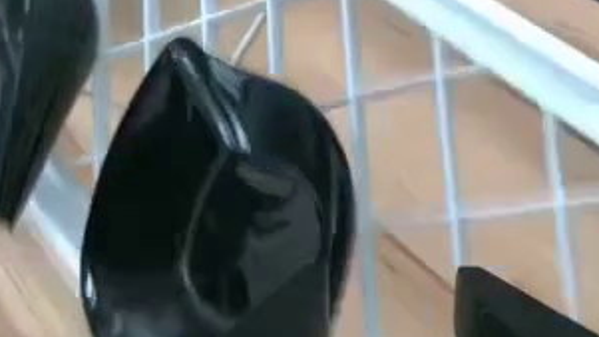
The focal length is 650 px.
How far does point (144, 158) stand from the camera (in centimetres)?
17.9

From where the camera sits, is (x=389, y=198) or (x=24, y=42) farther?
(x=389, y=198)

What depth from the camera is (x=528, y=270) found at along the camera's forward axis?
297mm

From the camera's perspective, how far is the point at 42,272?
0.445 m

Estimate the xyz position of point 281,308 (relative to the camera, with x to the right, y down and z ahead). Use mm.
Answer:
(-2, 19, 87)

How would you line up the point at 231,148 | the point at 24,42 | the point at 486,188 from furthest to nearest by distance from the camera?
the point at 486,188, the point at 24,42, the point at 231,148

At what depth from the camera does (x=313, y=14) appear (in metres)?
0.211

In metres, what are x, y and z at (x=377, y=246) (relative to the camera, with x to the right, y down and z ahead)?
(0.042, 0.041, 0.343)

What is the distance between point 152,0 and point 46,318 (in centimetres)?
28.9

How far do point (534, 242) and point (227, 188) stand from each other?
18.6cm

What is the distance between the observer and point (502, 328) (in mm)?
81

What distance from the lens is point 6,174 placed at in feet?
0.666

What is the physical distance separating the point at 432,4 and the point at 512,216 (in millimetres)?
173

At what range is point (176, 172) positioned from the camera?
17.3 centimetres

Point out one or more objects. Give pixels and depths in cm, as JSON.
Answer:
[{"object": "rounded bowl", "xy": [215, 208], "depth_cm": 16.6}, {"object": "slim teardrop", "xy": [20, 54], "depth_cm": 20.9}]

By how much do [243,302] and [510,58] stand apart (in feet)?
0.284

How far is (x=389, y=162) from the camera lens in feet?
1.137

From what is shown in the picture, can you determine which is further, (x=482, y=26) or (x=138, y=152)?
(x=138, y=152)
